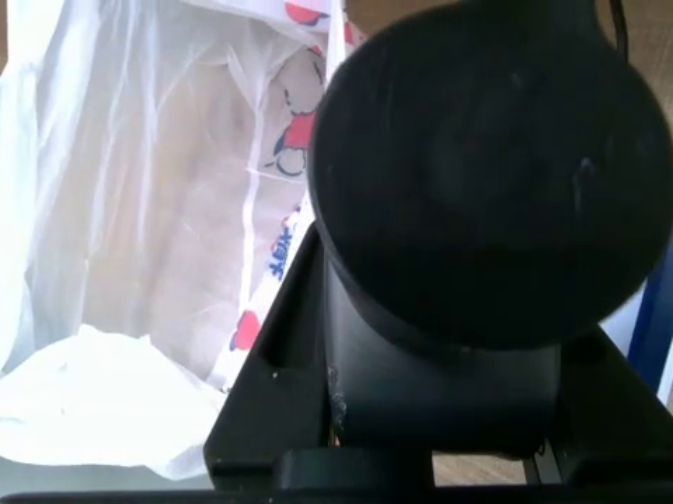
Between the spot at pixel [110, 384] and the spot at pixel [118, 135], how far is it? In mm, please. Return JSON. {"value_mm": 188}
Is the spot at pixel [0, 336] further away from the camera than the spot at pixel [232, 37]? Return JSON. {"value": false}
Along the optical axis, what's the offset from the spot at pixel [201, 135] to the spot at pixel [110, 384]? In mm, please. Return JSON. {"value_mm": -141}
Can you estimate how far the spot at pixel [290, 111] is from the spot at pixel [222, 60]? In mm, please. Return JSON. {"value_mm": 73}
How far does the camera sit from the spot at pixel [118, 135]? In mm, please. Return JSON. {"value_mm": 345}
